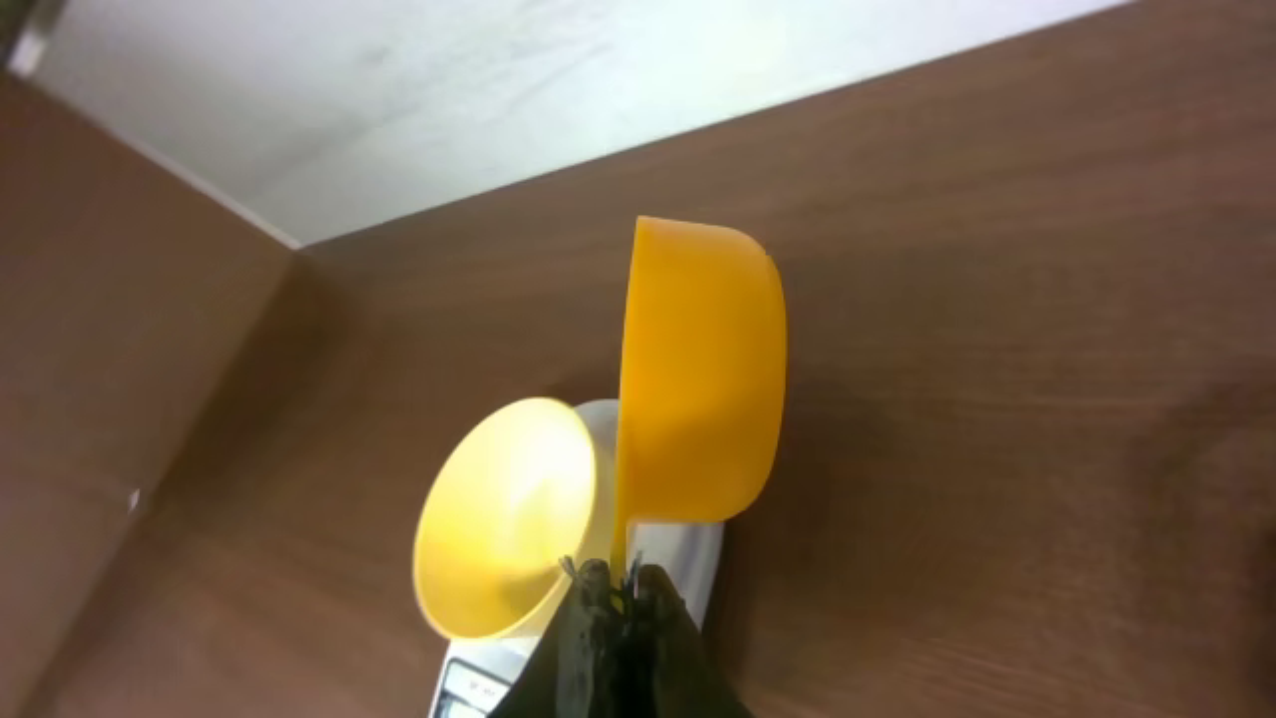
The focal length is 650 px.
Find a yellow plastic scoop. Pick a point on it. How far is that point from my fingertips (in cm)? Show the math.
Where the fingertips would meet: at (630, 595), depth: about 9.5 cm
Yellow plastic scoop: at (702, 356), depth: about 11.0 cm
Ahead = object depth - fingertip depth = 11.0 - 9.5 = 1.5 cm
Right of the fingertips: about 1.2 cm
Down from the fingertips: about -3.5 cm
Straight-line distance = sqrt(ahead^2 + right^2 + down^2) = sqrt(1.5^2 + 1.2^2 + (-3.5)^2) = 4.0 cm
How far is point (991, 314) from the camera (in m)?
0.307
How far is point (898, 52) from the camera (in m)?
0.419
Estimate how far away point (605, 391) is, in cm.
43.9
